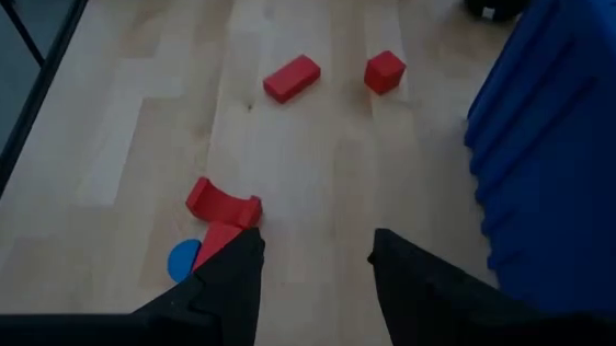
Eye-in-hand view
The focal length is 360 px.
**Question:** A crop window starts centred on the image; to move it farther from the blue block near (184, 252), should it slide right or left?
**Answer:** Right

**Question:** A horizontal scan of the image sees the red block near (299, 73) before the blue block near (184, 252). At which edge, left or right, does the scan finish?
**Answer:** Left

